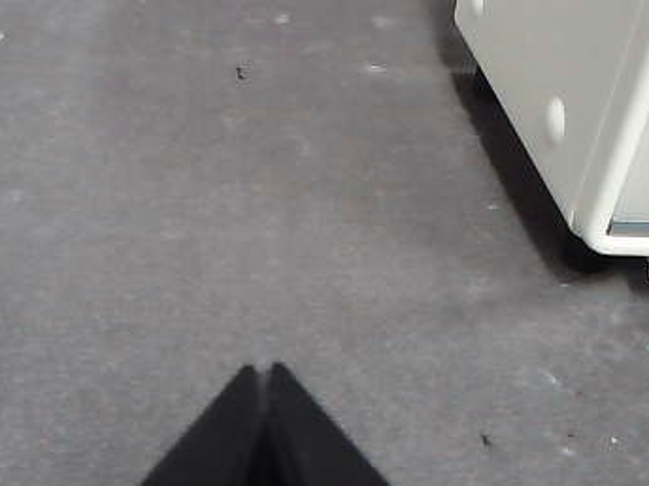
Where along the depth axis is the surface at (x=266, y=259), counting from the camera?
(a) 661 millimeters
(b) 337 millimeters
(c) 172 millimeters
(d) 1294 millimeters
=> b
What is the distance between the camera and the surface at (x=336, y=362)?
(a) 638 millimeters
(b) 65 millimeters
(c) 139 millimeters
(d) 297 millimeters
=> d
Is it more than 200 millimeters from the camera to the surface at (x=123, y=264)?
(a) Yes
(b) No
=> a
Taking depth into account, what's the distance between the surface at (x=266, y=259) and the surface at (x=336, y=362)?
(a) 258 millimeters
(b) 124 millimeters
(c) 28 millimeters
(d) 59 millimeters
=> d
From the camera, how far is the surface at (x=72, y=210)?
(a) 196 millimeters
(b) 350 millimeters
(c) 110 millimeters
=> b
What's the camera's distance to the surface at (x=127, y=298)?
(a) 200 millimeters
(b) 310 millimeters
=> b
